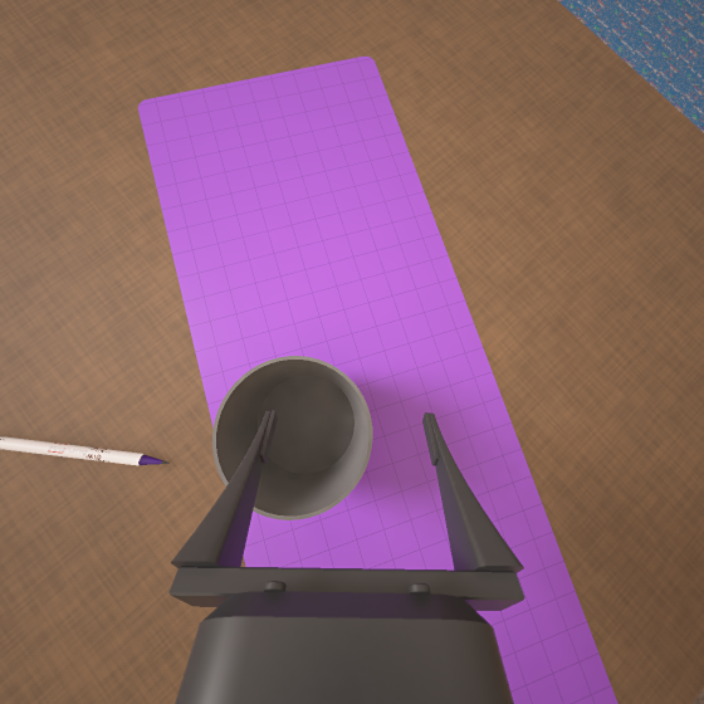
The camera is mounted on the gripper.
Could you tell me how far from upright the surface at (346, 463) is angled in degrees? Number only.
7
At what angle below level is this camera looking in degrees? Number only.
81
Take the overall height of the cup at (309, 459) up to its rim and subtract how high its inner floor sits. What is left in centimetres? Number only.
6
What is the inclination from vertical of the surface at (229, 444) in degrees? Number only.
1
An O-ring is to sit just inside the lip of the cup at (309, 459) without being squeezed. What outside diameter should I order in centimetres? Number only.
8
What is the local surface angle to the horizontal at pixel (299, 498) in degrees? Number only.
88
